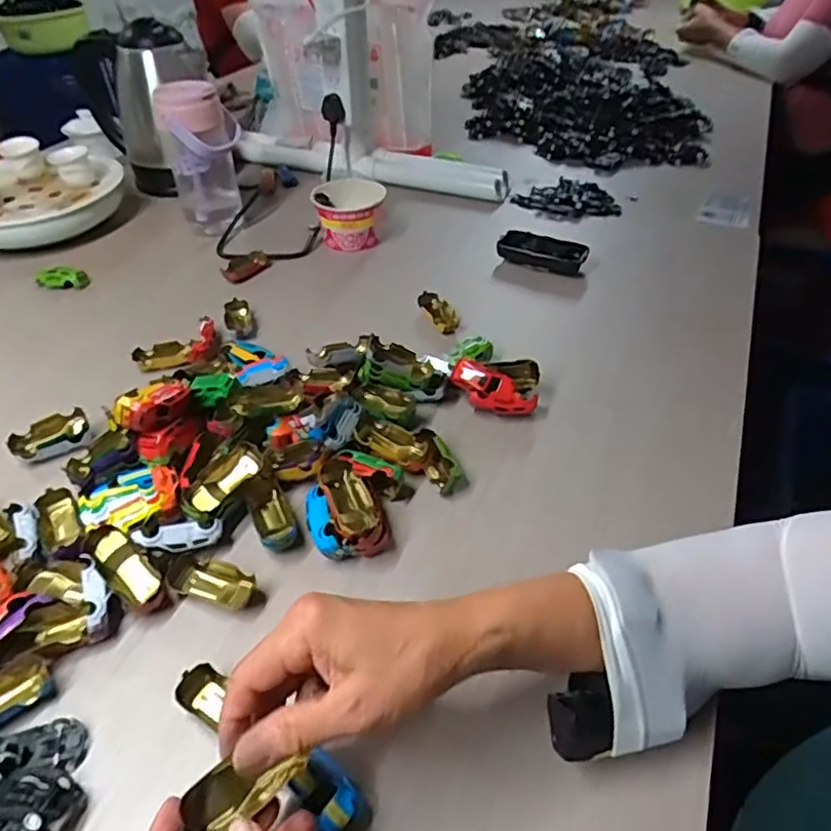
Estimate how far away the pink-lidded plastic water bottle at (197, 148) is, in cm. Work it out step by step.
Edges: (181, 80), (222, 233)
Actual size ≈ 20.9 cm
Size in pixels = √((222 − 181)² + (233 − 80)²) = 158 px
Focal length ≈ 620 px
Distance from the camera = focal length × actual size / size in pixels = 620 × 20.9 / 158 = 82.0 cm
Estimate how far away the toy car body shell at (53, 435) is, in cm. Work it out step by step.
Edges: (9, 451), (89, 422)
Actual size ≈ 7.6 cm
Size in pixels = √((89 − 9)² + (451 − 422)²) = 85 px
Distance from the camera = focal length × actual size / size in pixels = 620 × 7.6 / 85 = 55.4 cm
